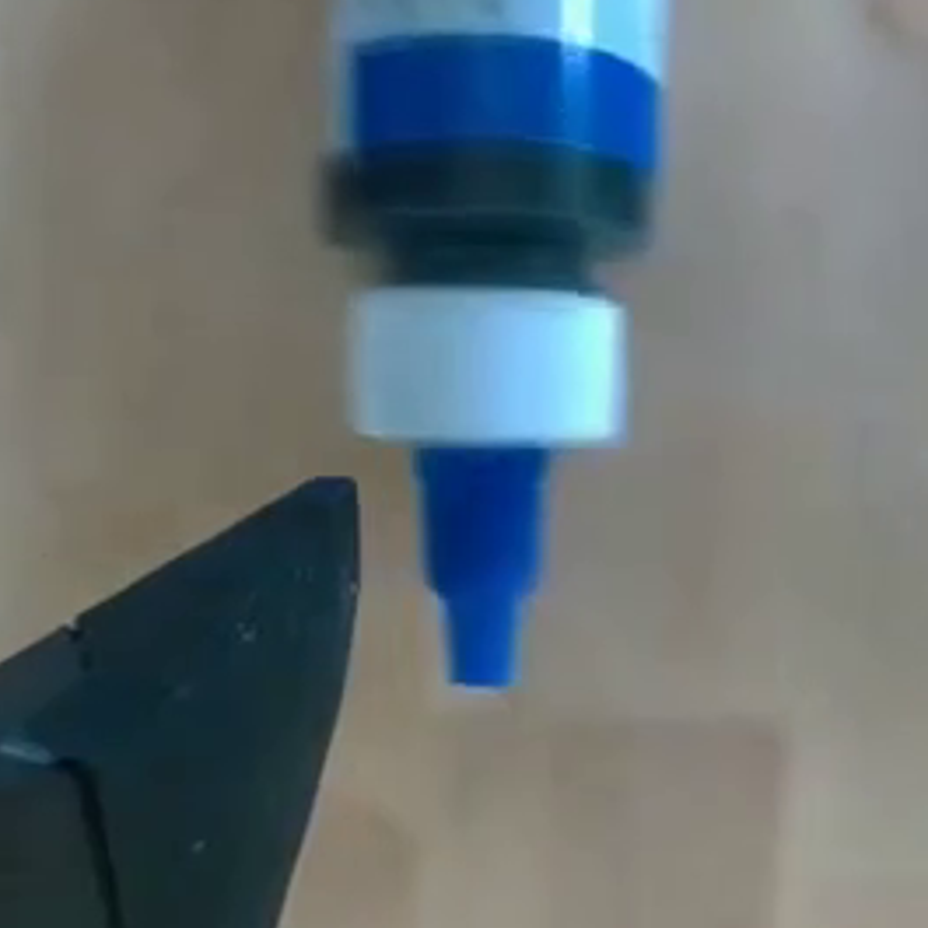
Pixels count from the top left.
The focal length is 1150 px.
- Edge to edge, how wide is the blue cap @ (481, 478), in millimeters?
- Around 11 millimeters
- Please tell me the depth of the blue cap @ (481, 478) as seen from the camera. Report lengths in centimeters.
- Around 10.8 centimeters
